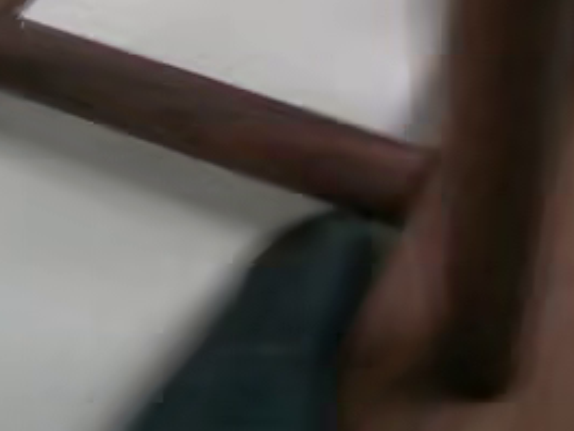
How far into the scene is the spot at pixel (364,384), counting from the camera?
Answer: About 8.3 centimeters.
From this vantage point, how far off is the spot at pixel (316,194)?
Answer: About 10.7 centimeters.
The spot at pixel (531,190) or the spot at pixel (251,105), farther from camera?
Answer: The spot at pixel (251,105).
